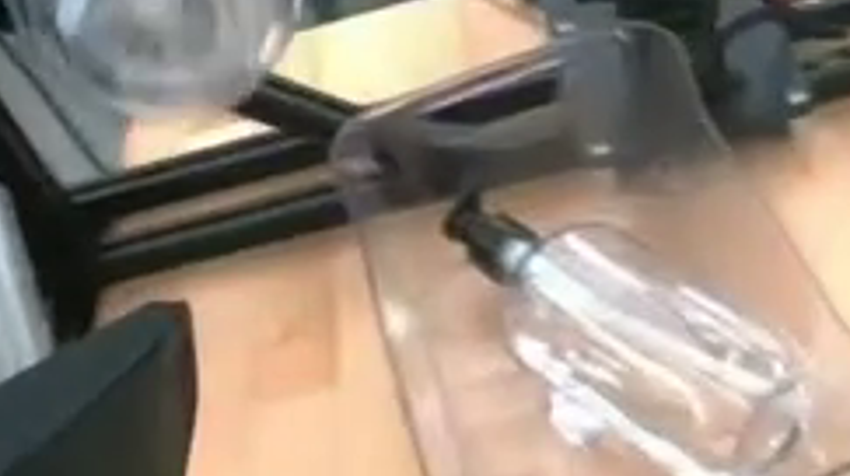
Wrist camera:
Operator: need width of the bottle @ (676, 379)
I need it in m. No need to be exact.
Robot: 0.10 m
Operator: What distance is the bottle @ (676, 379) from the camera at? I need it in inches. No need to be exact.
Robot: 20 in
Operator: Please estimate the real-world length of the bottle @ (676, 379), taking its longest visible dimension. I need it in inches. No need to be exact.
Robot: 8 in
